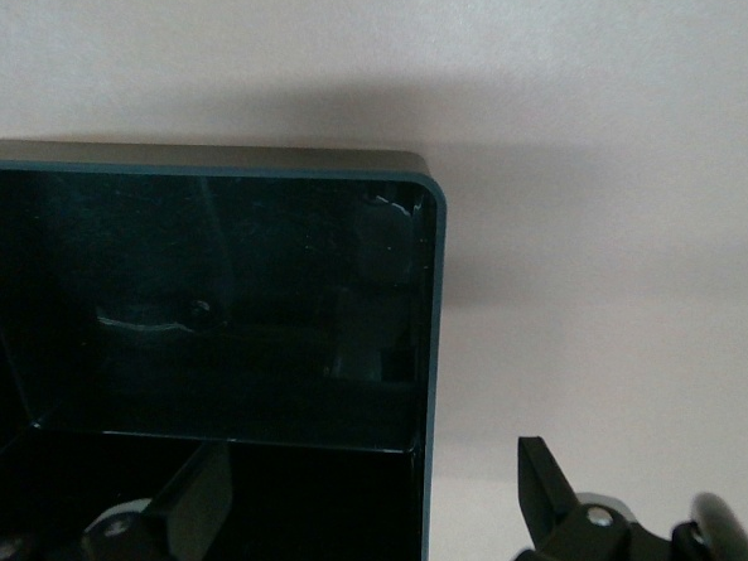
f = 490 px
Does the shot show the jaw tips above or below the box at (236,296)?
below
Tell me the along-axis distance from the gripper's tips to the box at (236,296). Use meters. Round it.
about 0.17 m
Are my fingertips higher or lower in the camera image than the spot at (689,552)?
higher
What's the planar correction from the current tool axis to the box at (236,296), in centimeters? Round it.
left 10 cm and up 2 cm
